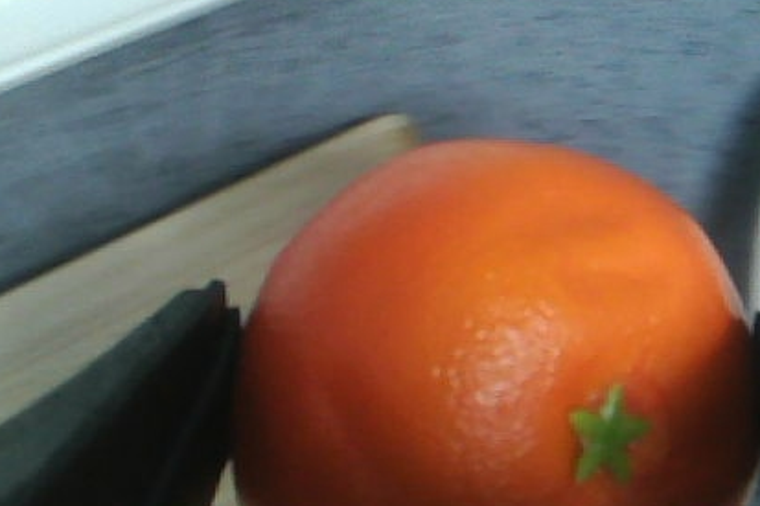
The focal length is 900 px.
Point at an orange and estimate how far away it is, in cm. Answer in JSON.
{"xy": [497, 391], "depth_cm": 8.7}
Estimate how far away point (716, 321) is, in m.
0.103
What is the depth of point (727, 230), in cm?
24.0
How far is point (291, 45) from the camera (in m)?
0.217
